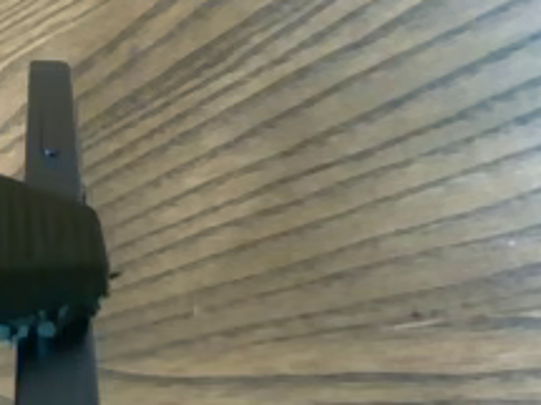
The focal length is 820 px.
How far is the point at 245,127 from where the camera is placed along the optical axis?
247mm

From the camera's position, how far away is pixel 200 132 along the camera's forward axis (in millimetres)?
256

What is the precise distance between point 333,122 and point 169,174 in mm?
57

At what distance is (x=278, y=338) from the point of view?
240mm

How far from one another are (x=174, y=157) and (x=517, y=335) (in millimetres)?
111

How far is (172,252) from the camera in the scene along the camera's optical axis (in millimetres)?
261

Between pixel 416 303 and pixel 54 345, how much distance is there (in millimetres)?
140

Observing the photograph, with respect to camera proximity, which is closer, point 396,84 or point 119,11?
point 396,84

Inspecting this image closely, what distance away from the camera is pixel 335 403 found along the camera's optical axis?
0.230 metres

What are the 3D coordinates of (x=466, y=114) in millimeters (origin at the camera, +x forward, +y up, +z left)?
(214, 21, -45)

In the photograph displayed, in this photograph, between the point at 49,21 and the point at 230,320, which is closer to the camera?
the point at 230,320

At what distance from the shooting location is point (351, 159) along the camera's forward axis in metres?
0.230

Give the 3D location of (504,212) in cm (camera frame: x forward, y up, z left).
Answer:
(20.9, -0.3, -5.2)

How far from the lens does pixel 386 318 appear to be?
22.3cm

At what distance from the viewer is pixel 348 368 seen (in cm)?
22.8

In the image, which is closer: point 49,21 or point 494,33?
point 494,33

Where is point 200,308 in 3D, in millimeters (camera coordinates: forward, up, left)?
(255, -33, 22)

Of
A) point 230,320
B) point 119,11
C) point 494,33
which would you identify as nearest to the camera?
point 494,33

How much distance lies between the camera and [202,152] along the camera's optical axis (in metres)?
0.256

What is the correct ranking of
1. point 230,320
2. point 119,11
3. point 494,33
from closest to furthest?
point 494,33, point 230,320, point 119,11

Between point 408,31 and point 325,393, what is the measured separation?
0.097 meters

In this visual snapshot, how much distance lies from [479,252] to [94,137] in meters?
0.134

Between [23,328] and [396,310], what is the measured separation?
0.465ft
